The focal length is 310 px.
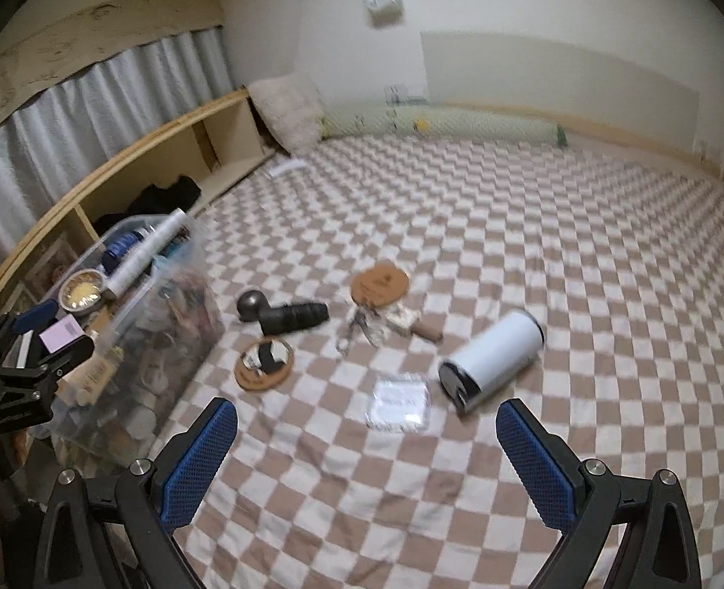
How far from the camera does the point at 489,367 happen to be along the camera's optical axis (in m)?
0.30

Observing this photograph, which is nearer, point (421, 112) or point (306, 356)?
point (306, 356)

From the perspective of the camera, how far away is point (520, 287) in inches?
17.39

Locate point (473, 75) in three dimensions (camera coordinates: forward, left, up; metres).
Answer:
(0.863, -0.395, 0.802)

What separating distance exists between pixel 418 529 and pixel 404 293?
0.34m

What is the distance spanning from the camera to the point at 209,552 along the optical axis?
22.8 centimetres

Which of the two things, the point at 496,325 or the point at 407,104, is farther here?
the point at 407,104

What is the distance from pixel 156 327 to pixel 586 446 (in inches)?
21.78

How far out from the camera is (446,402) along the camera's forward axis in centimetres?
33.5

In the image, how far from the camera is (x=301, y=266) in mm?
593

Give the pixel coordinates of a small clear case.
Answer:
(399,402)

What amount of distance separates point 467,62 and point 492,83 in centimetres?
12.0

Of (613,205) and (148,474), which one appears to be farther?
(613,205)

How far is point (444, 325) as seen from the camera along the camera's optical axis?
41.9 centimetres

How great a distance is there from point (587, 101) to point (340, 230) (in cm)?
104.2

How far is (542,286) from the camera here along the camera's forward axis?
43.3 centimetres

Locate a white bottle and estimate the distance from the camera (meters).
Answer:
(493, 360), 0.307 meters

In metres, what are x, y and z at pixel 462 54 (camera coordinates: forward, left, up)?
(0.814, -0.349, 0.868)

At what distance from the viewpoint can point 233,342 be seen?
0.48 metres
